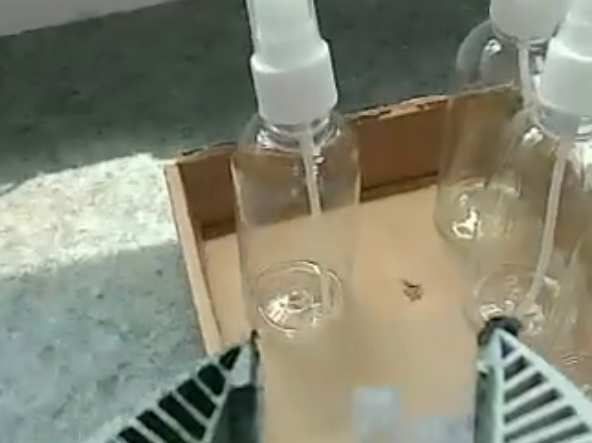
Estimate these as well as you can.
pixel x=343, y=103 range from camera = 0.397 metres
pixel x=4, y=86/pixel x=512, y=295 farther from lens = pixel x=4, y=86
pixel x=574, y=246 distance from lens = 0.255 metres
measured depth of pixel x=356, y=41 = 0.427 metres
depth to pixel x=561, y=390 = 0.116 metres
pixel x=349, y=438 depth (from camera) = 0.284 metres
range pixel x=512, y=295 to pixel x=4, y=86 = 0.268 metres
spatial distance pixel x=356, y=41 to pixel x=561, y=390 = 0.333 metres
